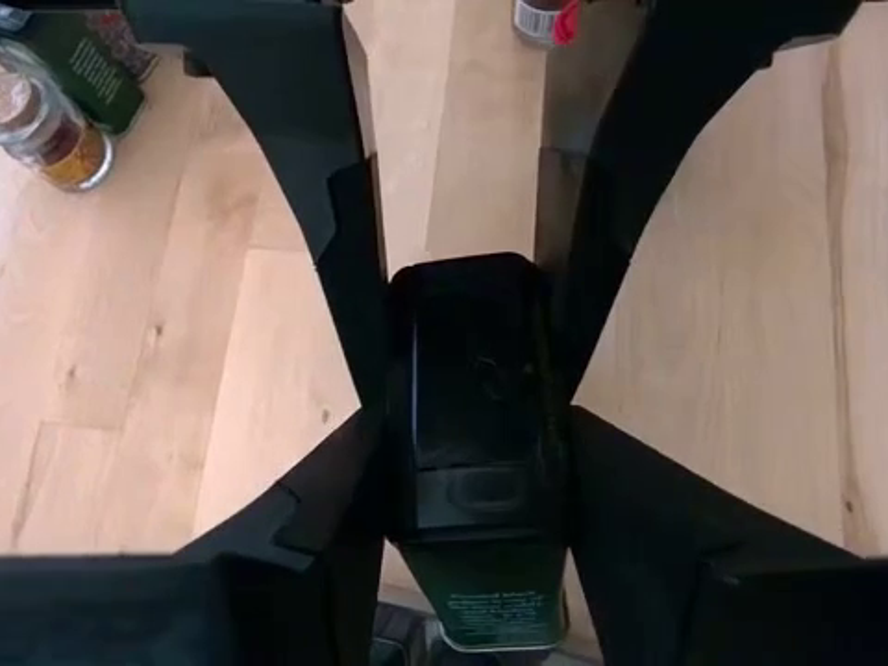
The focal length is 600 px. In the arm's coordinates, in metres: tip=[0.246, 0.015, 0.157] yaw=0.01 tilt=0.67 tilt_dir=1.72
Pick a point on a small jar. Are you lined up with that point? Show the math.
Small jar: pixel (34, 123)
Going straight down, the gripper lands at: (467, 443)
Gap right in the picture ~ -0.209 m
Gap up in the picture ~ 0.175 m
Picture right, in the arm's axes = (cos(yaw), sin(yaw)) = (cos(0.01), sin(0.01)) = (1.000, 0.010)
Picture up, in the arm's axes = (-sin(yaw), cos(yaw)) = (-0.010, 1.000)
Move = gap right * picture right + gap up * picture up = -0.209 * (1.000, 0.010) + 0.175 * (-0.010, 1.000) = (-0.211, 0.173) m
Goal = tip + move = (0.246, 0.015) + (-0.211, 0.173) = (0.035, 0.188) m
Distance to move = sqrt((-0.211)**2 + 0.173**2) = 0.273 m
Lined up (within 0.02 m)? 0.273 >= 0.02, so no
